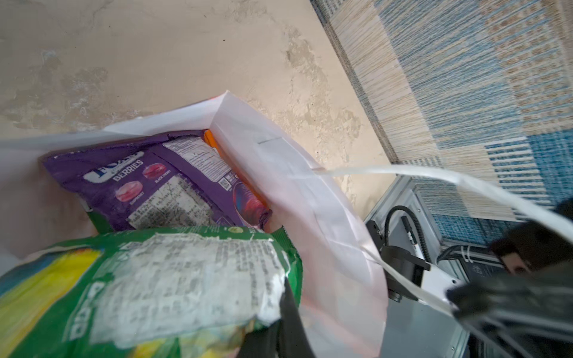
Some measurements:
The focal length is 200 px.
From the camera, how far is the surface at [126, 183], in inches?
6.1 in
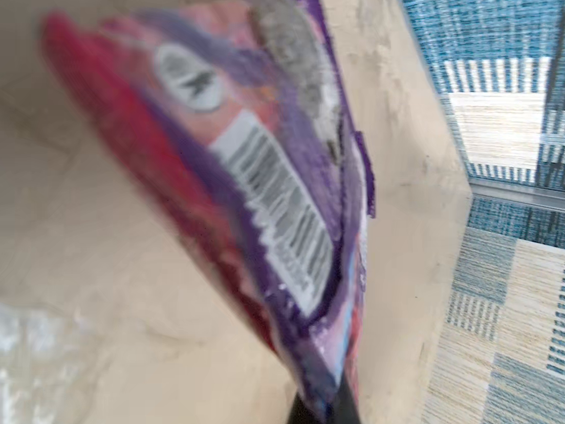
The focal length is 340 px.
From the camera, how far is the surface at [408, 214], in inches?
14.3 in
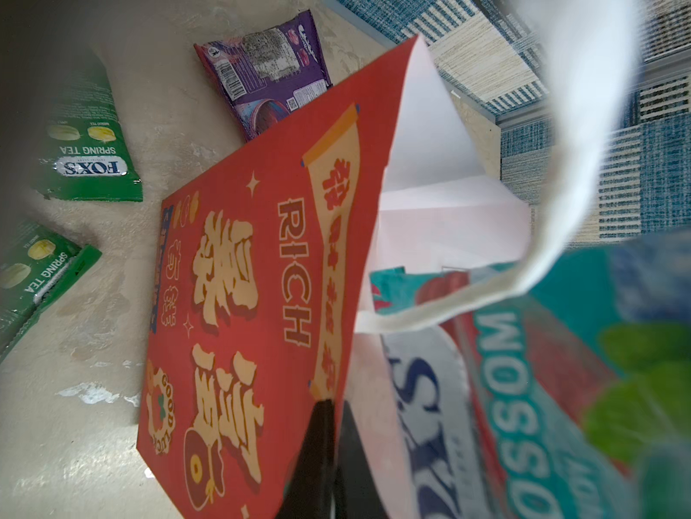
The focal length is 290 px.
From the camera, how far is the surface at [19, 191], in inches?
8.2 in
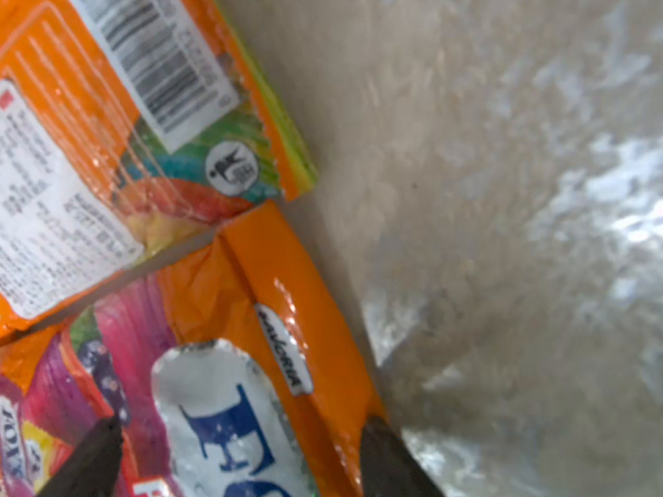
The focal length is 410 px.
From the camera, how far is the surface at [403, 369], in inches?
4.0 in
